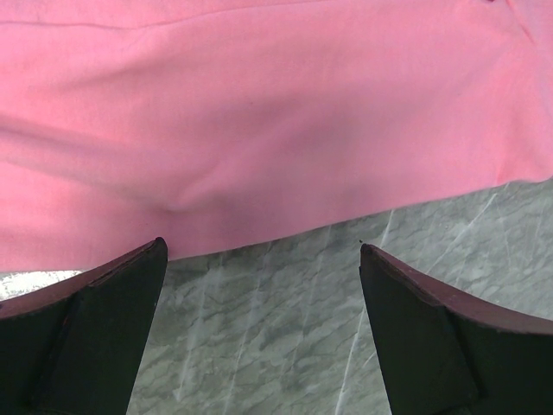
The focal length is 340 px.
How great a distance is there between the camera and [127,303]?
0.11 metres

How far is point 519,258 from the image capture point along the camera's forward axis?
0.26 meters

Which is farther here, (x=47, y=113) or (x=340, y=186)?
(x=340, y=186)

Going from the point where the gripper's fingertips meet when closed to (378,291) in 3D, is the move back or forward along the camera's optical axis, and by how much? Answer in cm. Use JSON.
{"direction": "back", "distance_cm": 2.6}

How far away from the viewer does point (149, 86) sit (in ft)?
0.48

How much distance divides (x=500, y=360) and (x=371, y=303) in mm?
78

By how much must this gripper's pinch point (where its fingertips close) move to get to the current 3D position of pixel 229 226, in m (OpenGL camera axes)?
(-0.017, 0.009, -0.023)

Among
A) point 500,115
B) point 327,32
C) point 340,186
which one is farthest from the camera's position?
point 500,115

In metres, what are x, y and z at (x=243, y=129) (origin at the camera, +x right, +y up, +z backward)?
(-0.016, 0.039, -0.164)

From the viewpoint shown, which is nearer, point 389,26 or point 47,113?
point 47,113

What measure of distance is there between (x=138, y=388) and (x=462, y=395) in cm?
16.2

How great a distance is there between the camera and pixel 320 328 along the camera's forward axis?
0.680ft

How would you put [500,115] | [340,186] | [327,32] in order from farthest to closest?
[500,115]
[340,186]
[327,32]

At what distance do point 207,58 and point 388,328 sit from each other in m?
0.13

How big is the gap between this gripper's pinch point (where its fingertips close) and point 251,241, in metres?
0.03

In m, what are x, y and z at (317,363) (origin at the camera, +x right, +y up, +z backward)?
(0.027, -0.097, -0.212)

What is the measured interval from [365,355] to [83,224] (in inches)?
7.37

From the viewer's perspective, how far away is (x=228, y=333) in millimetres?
186

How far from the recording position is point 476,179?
22.3cm

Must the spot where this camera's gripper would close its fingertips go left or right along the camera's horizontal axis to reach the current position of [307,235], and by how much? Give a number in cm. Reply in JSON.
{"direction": "right", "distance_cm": 2.4}

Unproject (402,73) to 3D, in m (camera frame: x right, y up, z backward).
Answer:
(0.071, 0.076, -0.188)

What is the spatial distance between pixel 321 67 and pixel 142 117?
0.298 ft

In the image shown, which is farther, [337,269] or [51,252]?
[337,269]

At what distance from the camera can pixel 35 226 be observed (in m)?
0.14

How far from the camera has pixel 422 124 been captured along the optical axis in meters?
0.20

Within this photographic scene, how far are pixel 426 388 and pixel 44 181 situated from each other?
15.7 cm

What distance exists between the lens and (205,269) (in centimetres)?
17.4
